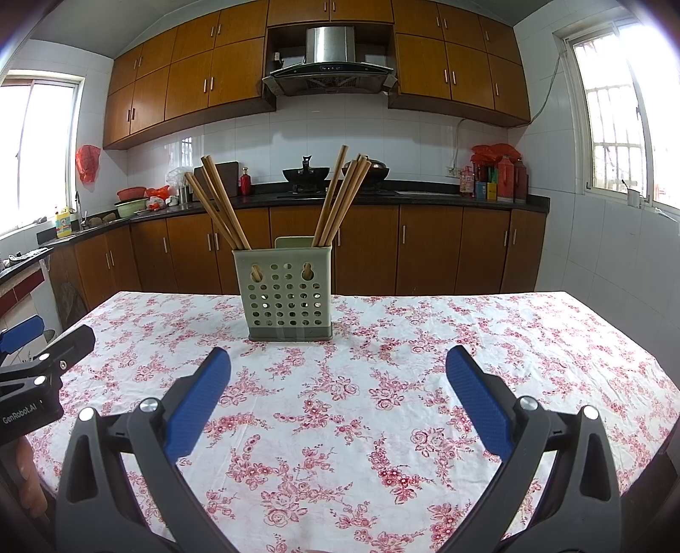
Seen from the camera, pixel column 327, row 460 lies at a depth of 186 millimeters.
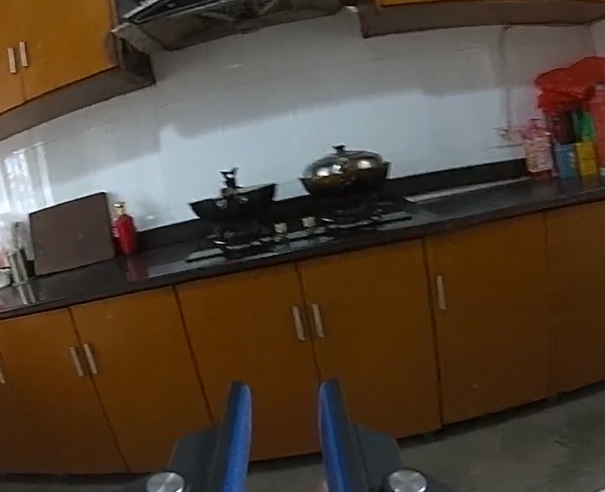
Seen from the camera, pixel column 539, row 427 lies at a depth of 1332 millimeters.
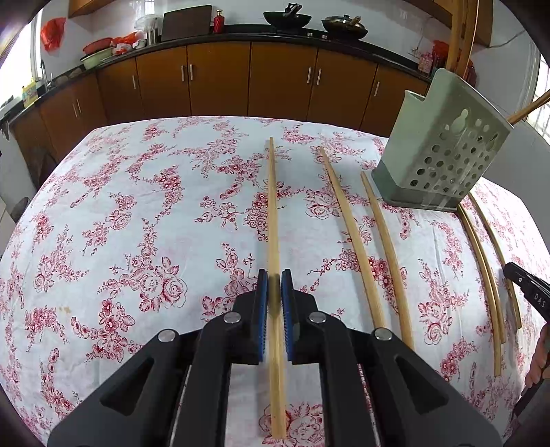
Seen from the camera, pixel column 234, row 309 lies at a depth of 84 millimeters.
